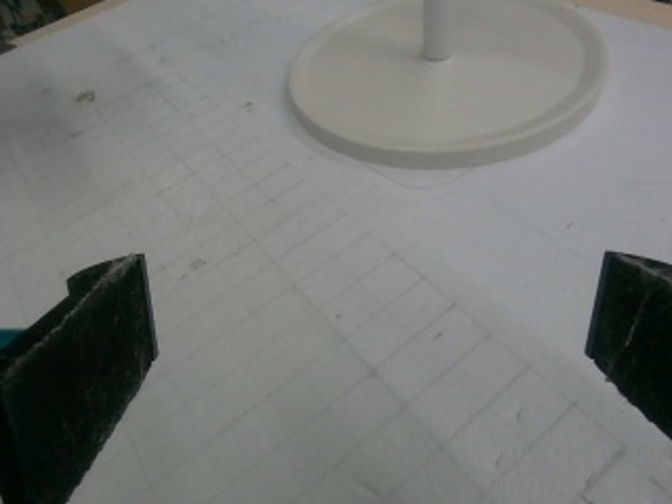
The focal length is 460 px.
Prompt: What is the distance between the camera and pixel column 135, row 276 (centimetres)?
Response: roughly 8.2 cm

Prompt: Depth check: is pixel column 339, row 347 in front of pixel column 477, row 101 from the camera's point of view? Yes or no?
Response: yes

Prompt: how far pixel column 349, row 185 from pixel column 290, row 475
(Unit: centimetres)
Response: roughly 15.3 cm

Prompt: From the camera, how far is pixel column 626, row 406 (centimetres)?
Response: roughly 16.5 cm

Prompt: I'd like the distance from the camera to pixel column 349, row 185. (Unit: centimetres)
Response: roughly 26.0 cm

